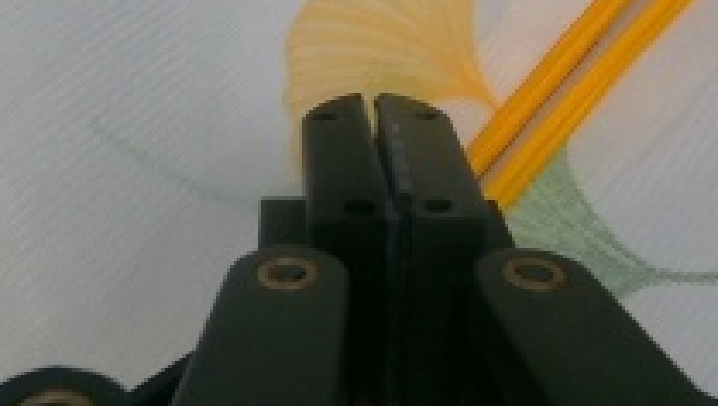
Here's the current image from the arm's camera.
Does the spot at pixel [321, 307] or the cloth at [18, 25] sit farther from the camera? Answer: cloth at [18, 25]
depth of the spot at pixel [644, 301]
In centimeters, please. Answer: 11.5
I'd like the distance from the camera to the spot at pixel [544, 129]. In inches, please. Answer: 4.8
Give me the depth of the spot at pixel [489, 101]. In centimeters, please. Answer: 12.2
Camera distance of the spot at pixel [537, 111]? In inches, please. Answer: 4.8
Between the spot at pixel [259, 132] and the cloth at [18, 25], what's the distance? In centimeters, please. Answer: 4.6
